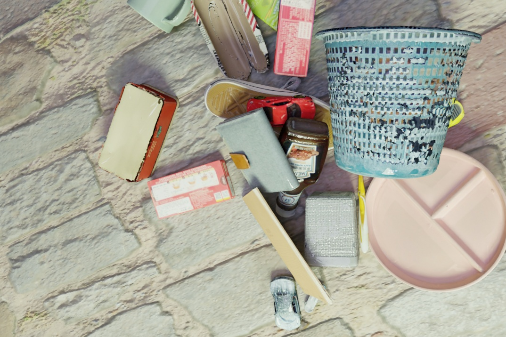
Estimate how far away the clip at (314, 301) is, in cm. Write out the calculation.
Edges: (322, 283), (305, 312)
True size ≈ 6.1 cm
Size in the image = sqrt((322 - 305)^2 + (312 - 283)^2) = 34 px
Focal length ≈ 430 px
Depth = focal length * true size / size in the image = 430 * 6.1 / 34 = 77.1 cm
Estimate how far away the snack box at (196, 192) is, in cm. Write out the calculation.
Edges: (152, 202), (230, 178)
True size ≈ 15.0 cm
Size in the image = sqrt((230 - 152)^2 + (202 - 178)^2) = 82 px
Depth = focal length * true size / size in the image = 430 * 15.0 / 82 = 78.7 cm
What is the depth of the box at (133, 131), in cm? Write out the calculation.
Edges: (153, 87), (120, 178)
True size ≈ 17.4 cm
Size in the image = sqrt((153 - 120)^2 + (178 - 87)^2) = 97 px
Depth = focal length * true size / size in the image = 430 * 17.4 / 97 = 77.1 cm
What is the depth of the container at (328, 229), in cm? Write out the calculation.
Edges: (331, 191), (331, 267)
True size ≈ 12.7 cm
Size in the image = 267 - 191 = 76 px
Depth = focal length * true size / size in the image = 430 * 12.7 / 76 = 71.9 cm
